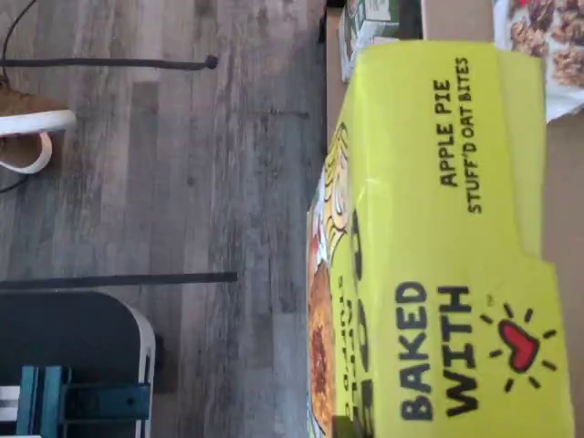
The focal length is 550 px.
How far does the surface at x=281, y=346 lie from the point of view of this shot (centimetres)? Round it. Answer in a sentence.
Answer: In this image, the depth of the surface at x=281, y=346 is roughly 104 cm.
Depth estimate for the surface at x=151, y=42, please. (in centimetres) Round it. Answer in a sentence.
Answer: The camera is separated from the surface at x=151, y=42 by 121 cm.
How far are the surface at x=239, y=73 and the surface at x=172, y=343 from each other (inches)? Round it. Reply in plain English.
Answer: Straight-line distance, the surface at x=239, y=73 to the surface at x=172, y=343: 23 in.
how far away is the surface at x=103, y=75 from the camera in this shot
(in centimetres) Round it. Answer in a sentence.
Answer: The surface at x=103, y=75 appears at a camera distance of 118 cm.
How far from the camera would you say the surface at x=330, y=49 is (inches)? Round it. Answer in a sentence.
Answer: The range from the camera to the surface at x=330, y=49 is 45 in.
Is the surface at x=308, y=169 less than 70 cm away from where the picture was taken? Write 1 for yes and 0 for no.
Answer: 0
